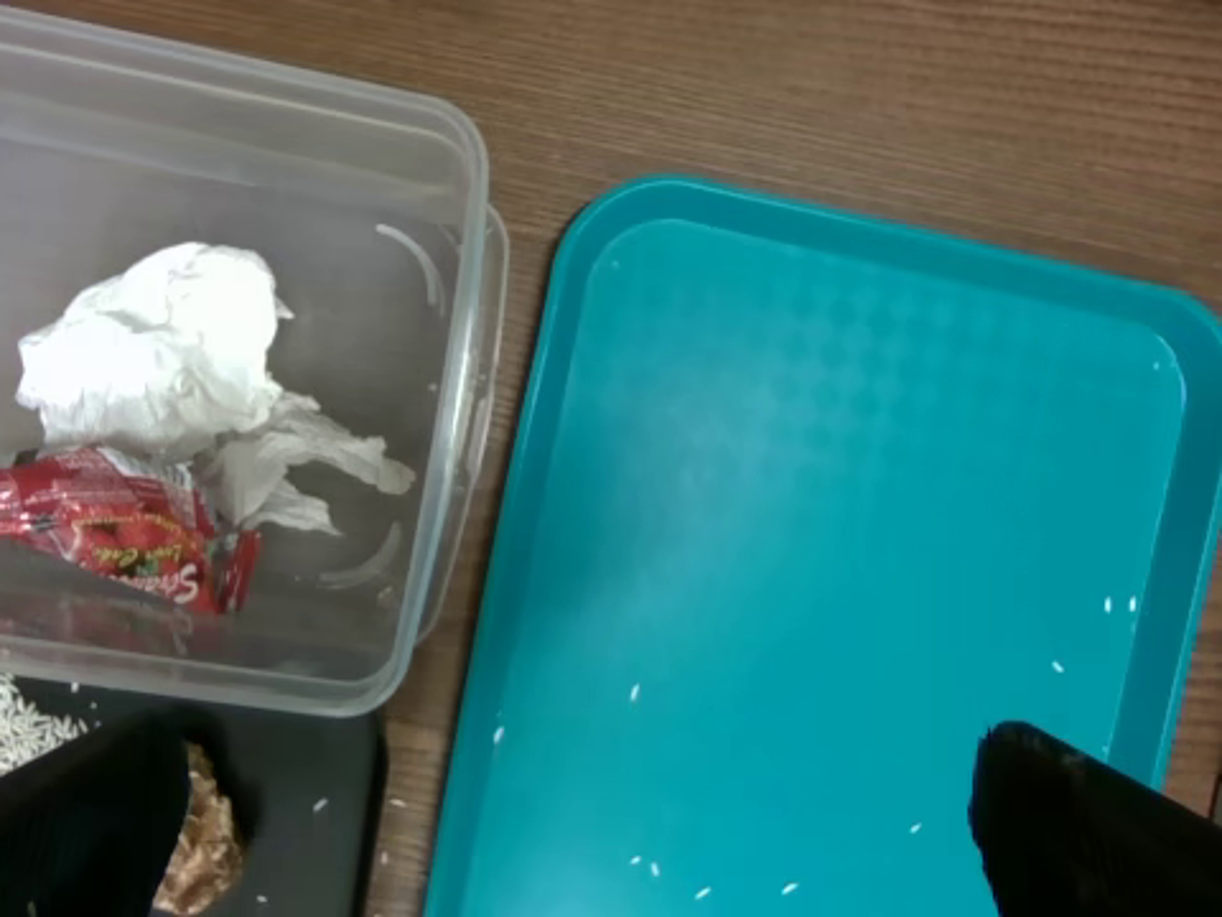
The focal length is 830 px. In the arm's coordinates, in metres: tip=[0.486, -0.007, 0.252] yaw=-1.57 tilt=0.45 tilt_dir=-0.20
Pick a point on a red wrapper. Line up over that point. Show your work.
Red wrapper: pixel (108, 510)
Spot straight below the gripper: (522, 533)
Offset right in the picture ≈ -0.146 m
Offset up in the picture ≈ 0.013 m
Picture right, in the arm's axes = (cos(yaw), sin(yaw)) = (cos(-1.57), sin(-1.57)) = (0.001, -1.000)
Picture up, in the arm's axes = (-sin(yaw), cos(yaw)) = (1.000, 0.001)
Move = offset right * picture right + offset up * picture up = -0.146 * (0.001, -1.000) + 0.013 * (1.000, 0.001) = (0.013, 0.146) m
Goal = tip + move = (0.486, -0.007) + (0.013, 0.146) = (0.499, 0.139) m
Distance to move = sqrt(0.013^2 + 0.146^2) = 0.147 m
Lined up already (within 0.02 m)? 0.147 >= 0.02, so no
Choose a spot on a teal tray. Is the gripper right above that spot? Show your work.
Teal tray: pixel (882, 429)
Spot straight below the gripper: (522, 533)
Offset right in the picture ≈ 0.154 m
Offset up in the picture ≈ 0.045 m
Picture right, in the arm's axes = (cos(yaw), sin(yaw)) = (cos(-1.57), sin(-1.57)) = (0.001, -1.000)
Picture up, in the arm's axes = (-sin(yaw), cos(yaw)) = (1.000, 0.001)
Move = offset right * picture right + offset up * picture up = 0.154 * (0.001, -1.000) + 0.045 * (1.000, 0.001) = (0.045, -0.154) m
Goal = tip + move = (0.486, -0.007) + (0.045, -0.154) = (0.531, -0.161) m
Distance to move = sqrt(0.045^2 + (-0.154)^2) = 0.160 m
Lined up (within 0.02 m)? 0.160 >= 0.02, so no
